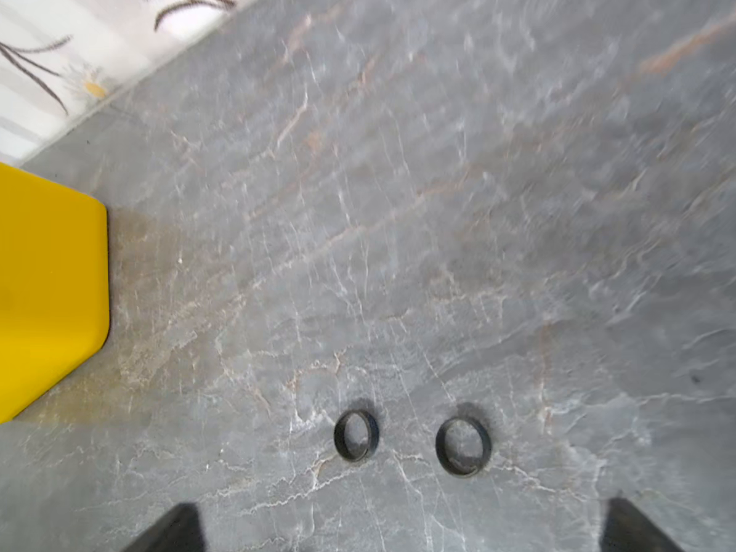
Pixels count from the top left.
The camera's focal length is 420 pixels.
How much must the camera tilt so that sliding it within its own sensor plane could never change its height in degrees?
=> 37 deg
